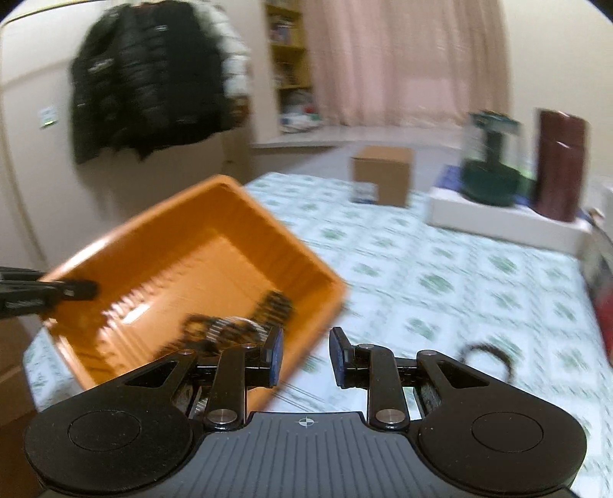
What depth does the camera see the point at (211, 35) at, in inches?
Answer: 34.6 inches
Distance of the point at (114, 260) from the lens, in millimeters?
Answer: 247 millimeters
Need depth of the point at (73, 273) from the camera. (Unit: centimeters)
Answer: 20.5 centimeters
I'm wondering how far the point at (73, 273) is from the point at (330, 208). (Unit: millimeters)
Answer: 507 millimeters
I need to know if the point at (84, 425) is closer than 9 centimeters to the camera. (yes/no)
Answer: yes
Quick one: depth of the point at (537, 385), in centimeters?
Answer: 20.0 centimeters
